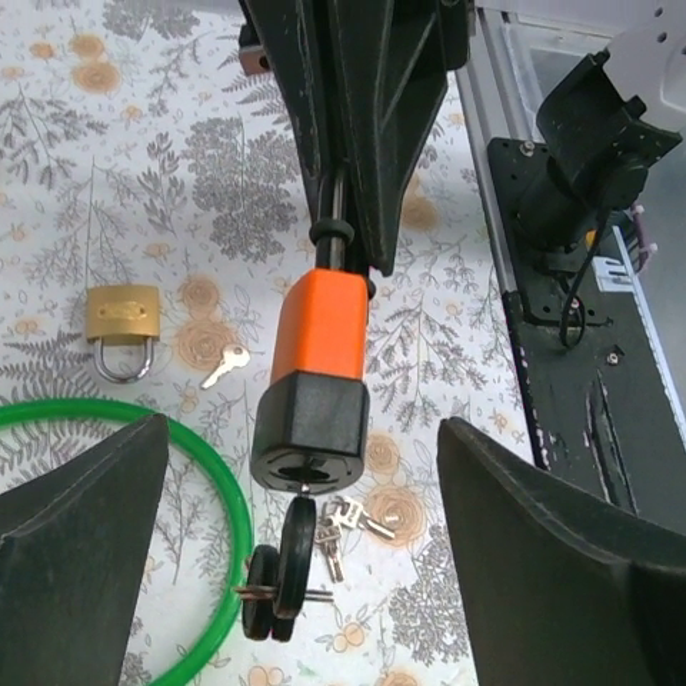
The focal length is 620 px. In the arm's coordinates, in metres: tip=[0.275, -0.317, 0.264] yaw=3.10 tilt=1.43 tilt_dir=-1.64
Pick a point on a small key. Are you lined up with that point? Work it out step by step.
Small key: at (235, 356)
Where the gripper would land, going straight down: (302, 426)
Gap right in the image ≈ -0.013 m
Gap up in the image ≈ 0.163 m
Image right, in the arm's axes = (cos(yaw), sin(yaw)) = (cos(3.10), sin(3.10)) = (-0.999, 0.042)
Image up, in the arm's axes = (-sin(yaw), cos(yaw)) = (-0.042, -0.999)
Move = gap right * image right + gap up * image up = -0.013 * (-0.999, 0.042) + 0.163 * (-0.042, -0.999) = (0.006, -0.163) m
Goal = tip + move = (0.275, -0.317) + (0.006, -0.163) = (0.281, -0.480) m
Length of the move = sqrt(0.006^2 + (-0.163)^2) = 0.163 m
Lined up (within 0.02 m)? 0.163 >= 0.02, so no
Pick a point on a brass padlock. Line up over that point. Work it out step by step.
Brass padlock: at (120, 306)
Where the gripper would land, going straight down: (302, 426)
Gap right in the image ≈ -0.093 m
Gap up in the image ≈ 0.182 m
Image right, in the arm's axes = (cos(yaw), sin(yaw)) = (cos(3.10), sin(3.10)) = (-0.999, 0.042)
Image up, in the arm's axes = (-sin(yaw), cos(yaw)) = (-0.042, -0.999)
Move = gap right * image right + gap up * image up = -0.093 * (-0.999, 0.042) + 0.182 * (-0.042, -0.999) = (0.085, -0.186) m
Goal = tip + move = (0.275, -0.317) + (0.085, -0.186) = (0.360, -0.503) m
Length of the move = sqrt(0.085^2 + (-0.186)^2) = 0.205 m
Lined up before moving (within 0.02 m)? 0.205 >= 0.02, so no
